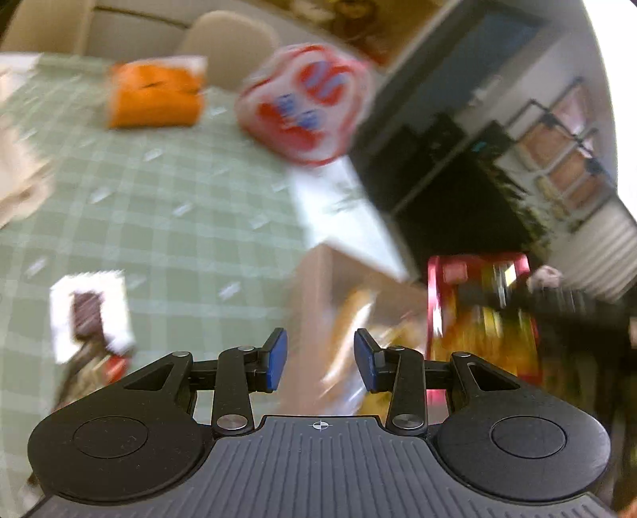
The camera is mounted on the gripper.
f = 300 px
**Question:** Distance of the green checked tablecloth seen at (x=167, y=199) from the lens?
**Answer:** 30.8 centimetres.

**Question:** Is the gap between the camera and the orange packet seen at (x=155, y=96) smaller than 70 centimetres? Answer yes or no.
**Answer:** Yes.

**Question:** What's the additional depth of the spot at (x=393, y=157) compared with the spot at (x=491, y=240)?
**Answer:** 47.5 centimetres.

